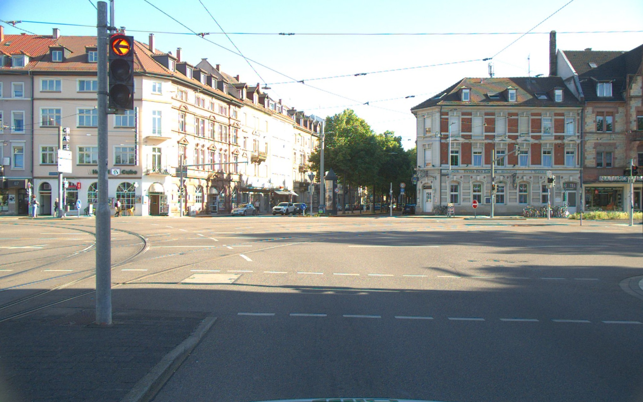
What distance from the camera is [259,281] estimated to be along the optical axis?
9510 millimetres

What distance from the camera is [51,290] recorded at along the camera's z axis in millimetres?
8340

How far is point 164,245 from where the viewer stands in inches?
655

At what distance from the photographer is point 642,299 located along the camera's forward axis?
861 cm

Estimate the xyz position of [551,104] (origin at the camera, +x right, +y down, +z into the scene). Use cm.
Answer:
(2400, -952, 5775)

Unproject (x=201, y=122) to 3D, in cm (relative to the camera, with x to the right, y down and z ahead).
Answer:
(-1533, -879, 6631)

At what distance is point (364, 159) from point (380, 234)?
4750 cm

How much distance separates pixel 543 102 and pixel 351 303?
5630 cm

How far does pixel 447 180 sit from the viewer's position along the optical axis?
190ft

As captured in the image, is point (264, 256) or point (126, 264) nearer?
point (126, 264)

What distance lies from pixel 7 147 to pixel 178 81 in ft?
62.1

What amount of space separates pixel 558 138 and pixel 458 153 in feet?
35.9

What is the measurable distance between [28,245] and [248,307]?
11915 mm

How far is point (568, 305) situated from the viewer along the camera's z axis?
811 cm

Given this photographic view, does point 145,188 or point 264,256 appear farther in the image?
point 145,188

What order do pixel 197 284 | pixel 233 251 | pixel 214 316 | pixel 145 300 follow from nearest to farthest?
1. pixel 214 316
2. pixel 145 300
3. pixel 197 284
4. pixel 233 251

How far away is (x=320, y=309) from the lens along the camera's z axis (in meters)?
7.46

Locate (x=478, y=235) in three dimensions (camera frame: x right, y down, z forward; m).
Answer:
(6.20, 1.45, 22.10)

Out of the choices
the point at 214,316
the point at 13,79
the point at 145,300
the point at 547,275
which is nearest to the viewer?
the point at 214,316

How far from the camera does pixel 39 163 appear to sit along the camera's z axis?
57.0 meters

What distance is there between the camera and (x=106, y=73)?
6.11 meters

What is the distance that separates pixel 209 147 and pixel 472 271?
59294 mm

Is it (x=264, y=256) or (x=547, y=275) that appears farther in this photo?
(x=264, y=256)
